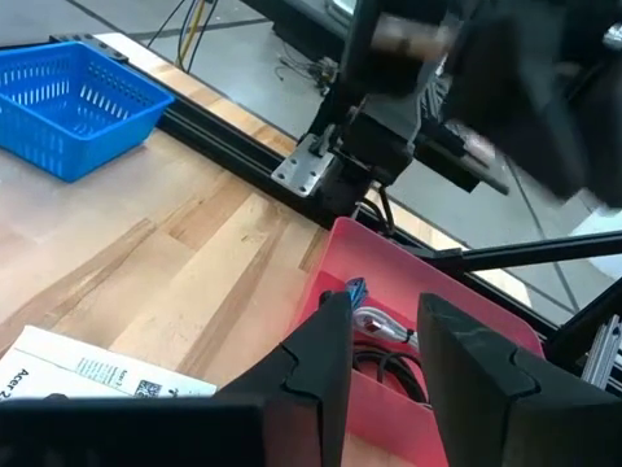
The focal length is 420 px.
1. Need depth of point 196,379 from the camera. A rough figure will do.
Close to 29 centimeters.
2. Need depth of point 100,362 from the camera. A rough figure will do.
Close to 27 centimeters.
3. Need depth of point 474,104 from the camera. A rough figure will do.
Close to 18 centimeters.
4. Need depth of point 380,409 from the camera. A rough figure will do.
Close to 31 centimeters.
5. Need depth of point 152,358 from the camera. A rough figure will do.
Close to 31 centimeters.
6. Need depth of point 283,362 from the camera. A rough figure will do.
Close to 7 centimeters.
